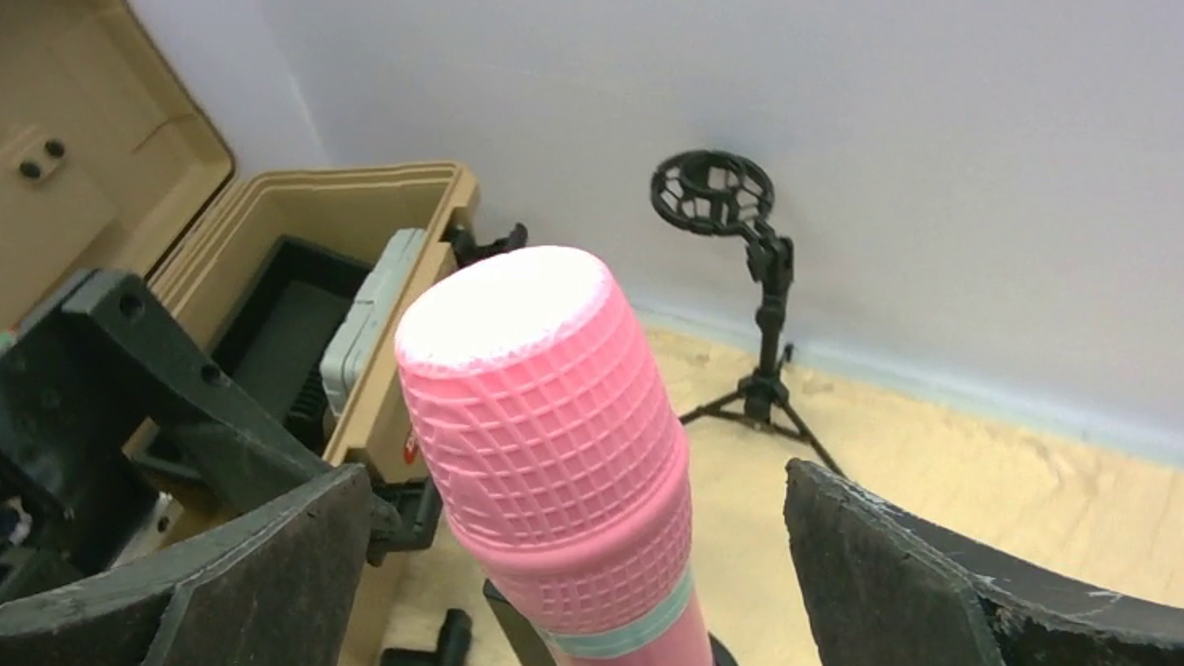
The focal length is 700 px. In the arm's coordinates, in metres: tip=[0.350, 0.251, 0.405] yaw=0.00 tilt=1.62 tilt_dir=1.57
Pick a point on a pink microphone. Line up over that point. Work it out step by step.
Pink microphone: pixel (549, 435)
Spot straight below the gripper: (570, 516)
Offset right in the image: about 0.005 m (as if seen from straight overhead; perspective puts the point's pixel left of the landing spot)
Offset up in the image: about -0.018 m (as if seen from straight overhead; perspective puts the point's pixel above the landing spot)
Image right, in the arm's axes = (cos(yaw), sin(yaw)) = (cos(0.00), sin(0.00)) = (1.000, 0.000)
Image up, in the arm's axes = (-sin(yaw), cos(yaw)) = (0.000, 1.000)
Move = offset right * image right + offset up * image up = 0.005 * (1.000, 0.000) + (-0.018) * (0.000, 1.000) = (0.005, -0.018) m
Target = tip + move = (0.350, 0.251) + (0.005, -0.018) = (0.355, 0.233) m
Distance to move = sqrt(0.005^2 + (-0.018)^2) = 0.019 m
Already lined up (within 0.02 m)? 0.019 < 0.02, so yes
